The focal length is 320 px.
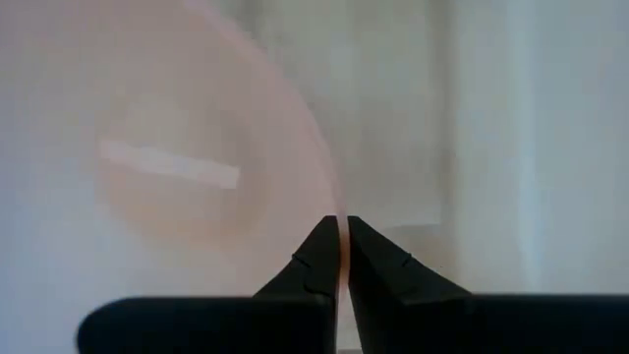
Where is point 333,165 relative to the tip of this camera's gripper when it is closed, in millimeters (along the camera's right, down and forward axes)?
(2, -25, 87)

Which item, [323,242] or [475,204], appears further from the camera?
[475,204]

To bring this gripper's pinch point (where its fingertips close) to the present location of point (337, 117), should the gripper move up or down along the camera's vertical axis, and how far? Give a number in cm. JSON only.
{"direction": "up", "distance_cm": 5.3}

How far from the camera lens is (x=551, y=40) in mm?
170

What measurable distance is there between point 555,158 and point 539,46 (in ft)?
0.205

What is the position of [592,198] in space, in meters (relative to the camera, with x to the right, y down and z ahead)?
(0.157, 0.012, 0.179)

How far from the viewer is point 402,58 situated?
18.2cm

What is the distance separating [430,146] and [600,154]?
0.091 meters

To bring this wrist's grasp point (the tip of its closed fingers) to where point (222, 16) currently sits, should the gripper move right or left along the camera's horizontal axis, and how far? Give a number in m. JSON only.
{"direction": "left", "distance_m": 0.065}

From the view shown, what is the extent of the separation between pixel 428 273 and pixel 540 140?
0.515 ft

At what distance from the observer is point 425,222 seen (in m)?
0.193

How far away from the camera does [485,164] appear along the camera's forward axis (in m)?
0.184

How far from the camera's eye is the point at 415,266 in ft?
0.229

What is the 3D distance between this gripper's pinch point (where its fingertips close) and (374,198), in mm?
90

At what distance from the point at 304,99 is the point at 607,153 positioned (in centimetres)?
17.2

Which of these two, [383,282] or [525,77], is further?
[525,77]

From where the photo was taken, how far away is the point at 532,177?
0.595 feet

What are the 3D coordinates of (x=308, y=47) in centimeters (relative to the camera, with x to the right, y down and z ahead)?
(-0.3, -7.6, 18.8)

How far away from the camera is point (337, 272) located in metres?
0.069

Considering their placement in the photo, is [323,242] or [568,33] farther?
[568,33]

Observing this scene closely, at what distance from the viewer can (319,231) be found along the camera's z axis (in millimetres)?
90

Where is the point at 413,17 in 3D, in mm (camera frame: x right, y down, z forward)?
(56, -89, 178)

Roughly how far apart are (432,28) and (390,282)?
163 millimetres

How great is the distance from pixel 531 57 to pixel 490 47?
0.072 ft

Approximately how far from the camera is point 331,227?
0.093 m
